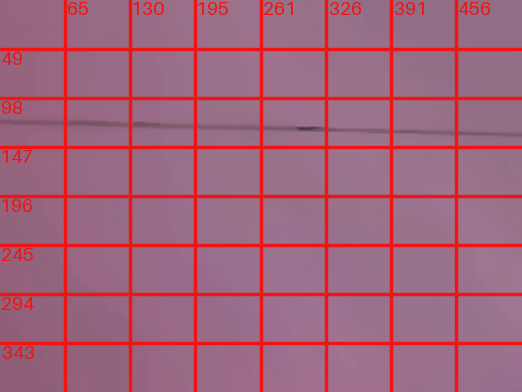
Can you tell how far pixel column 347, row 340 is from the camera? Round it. 46 centimeters
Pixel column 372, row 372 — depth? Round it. 45 centimeters
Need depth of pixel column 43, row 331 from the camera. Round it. 37 centimeters
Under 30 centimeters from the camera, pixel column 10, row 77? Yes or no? no
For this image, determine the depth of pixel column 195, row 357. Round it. 40 centimeters
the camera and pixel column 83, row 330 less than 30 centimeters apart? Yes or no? no
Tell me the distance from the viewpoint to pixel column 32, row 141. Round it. 43 centimeters
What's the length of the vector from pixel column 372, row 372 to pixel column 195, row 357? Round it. 9 centimeters
